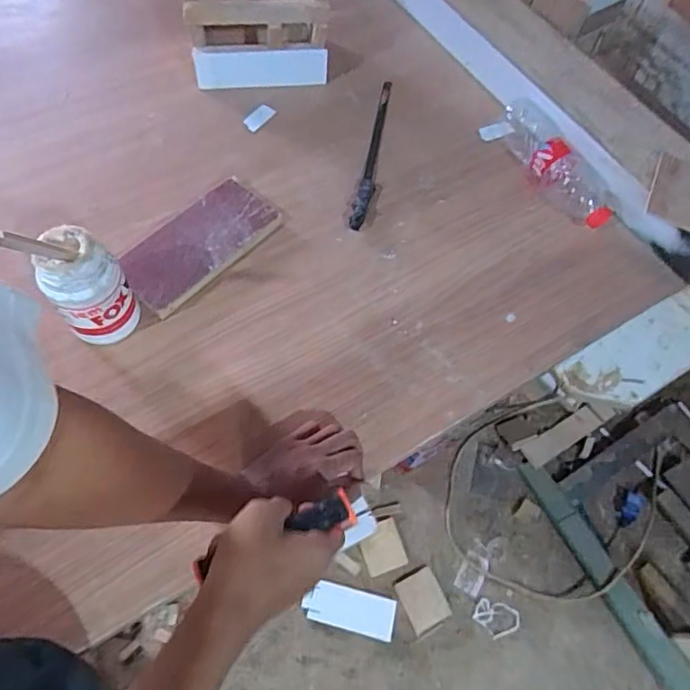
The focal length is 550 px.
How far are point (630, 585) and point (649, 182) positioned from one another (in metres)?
0.907

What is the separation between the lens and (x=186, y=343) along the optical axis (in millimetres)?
656

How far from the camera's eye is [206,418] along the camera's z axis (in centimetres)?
61.5

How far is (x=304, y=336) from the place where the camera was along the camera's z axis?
26.53 inches

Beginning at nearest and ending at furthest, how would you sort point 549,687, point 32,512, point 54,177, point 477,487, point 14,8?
1. point 32,512
2. point 54,177
3. point 14,8
4. point 549,687
5. point 477,487

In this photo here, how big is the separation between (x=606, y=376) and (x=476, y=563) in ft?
2.448

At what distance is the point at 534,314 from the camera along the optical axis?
69.5 centimetres

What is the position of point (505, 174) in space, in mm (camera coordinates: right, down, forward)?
(235, -249, 807)

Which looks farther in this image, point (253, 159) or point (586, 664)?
point (586, 664)

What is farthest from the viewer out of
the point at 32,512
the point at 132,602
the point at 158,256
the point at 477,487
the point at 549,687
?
the point at 477,487

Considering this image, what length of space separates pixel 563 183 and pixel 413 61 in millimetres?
339

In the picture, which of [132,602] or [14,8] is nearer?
[132,602]

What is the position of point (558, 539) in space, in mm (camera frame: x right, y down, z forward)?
(493, 448, 1275)

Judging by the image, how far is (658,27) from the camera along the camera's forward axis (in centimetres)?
101.1

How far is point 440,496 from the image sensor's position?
4.237 ft

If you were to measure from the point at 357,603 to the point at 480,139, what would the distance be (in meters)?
0.953

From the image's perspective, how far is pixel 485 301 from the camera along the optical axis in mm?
703

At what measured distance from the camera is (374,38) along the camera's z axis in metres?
0.927

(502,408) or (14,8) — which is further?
(502,408)

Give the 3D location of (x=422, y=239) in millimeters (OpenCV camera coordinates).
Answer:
(106, -144, 750)

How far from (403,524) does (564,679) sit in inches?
17.48

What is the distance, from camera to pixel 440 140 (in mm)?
835

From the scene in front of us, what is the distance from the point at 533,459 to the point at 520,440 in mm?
54
